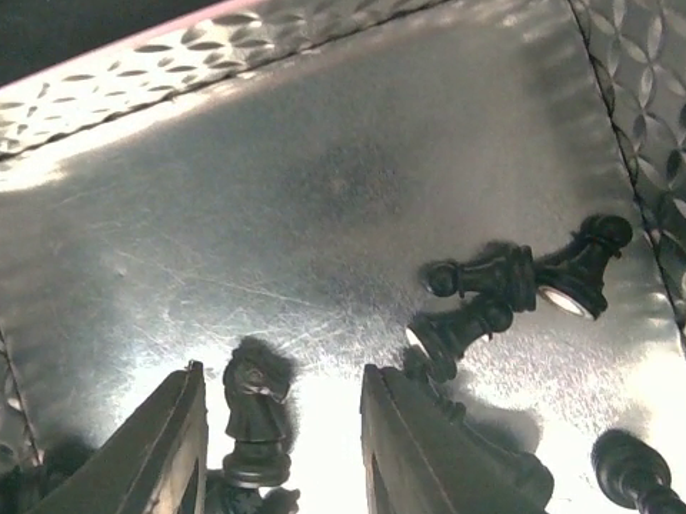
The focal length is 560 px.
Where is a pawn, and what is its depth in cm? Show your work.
Pixel: (633, 473)
Edge pixels: (631, 507), (664, 458)
Span in pixels = √((664 − 631)² + (507 − 458)²) = 59 px
True span ≈ 1.3 cm
Distance from the camera = focal length × true span ÷ span in pixels = 560 × 1.3 ÷ 59 = 12.3 cm
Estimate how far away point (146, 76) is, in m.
0.13
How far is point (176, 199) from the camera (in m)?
0.15
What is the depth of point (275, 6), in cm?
10.6
